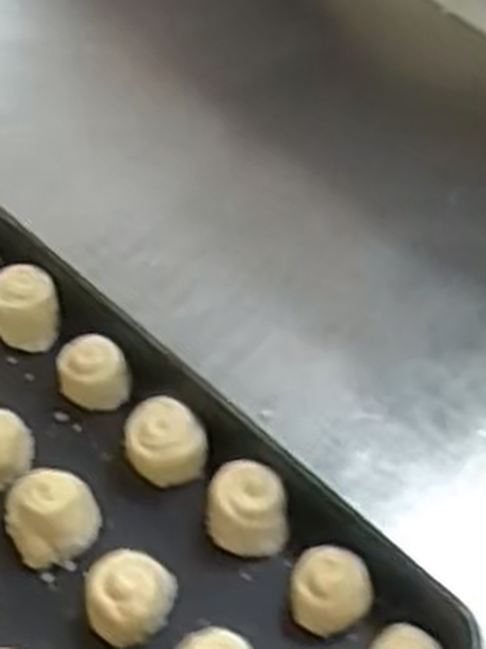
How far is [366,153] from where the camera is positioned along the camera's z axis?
73.3 cm

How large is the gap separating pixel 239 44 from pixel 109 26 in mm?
94

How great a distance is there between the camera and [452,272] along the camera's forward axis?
65.9 cm

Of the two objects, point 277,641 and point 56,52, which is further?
point 56,52

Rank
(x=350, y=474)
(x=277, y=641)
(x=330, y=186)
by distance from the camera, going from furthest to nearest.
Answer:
(x=330, y=186), (x=350, y=474), (x=277, y=641)

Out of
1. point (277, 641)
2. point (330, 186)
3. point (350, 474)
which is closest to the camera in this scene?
point (277, 641)

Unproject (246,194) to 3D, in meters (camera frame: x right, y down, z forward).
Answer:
(0.003, -0.085, 0.710)

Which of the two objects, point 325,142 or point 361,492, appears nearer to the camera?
point 361,492

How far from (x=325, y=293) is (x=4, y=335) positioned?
7.49 inches

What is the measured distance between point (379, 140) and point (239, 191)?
10.7cm

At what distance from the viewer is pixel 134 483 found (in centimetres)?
58.9

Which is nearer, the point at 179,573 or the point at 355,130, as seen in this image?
the point at 179,573

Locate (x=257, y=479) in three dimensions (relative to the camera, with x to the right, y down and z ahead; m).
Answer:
(0.008, 0.078, 0.547)

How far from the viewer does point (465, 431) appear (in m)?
0.60

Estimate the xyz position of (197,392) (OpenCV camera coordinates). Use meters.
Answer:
(-0.024, 0.037, 0.584)

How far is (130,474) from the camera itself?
1.934ft

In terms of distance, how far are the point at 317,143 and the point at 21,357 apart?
0.831 feet

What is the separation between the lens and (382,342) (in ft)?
2.08

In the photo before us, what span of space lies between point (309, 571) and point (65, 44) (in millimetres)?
425

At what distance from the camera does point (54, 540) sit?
0.56m

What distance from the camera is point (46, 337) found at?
633mm

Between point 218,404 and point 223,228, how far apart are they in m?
0.15

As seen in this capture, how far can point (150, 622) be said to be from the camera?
21.01 inches
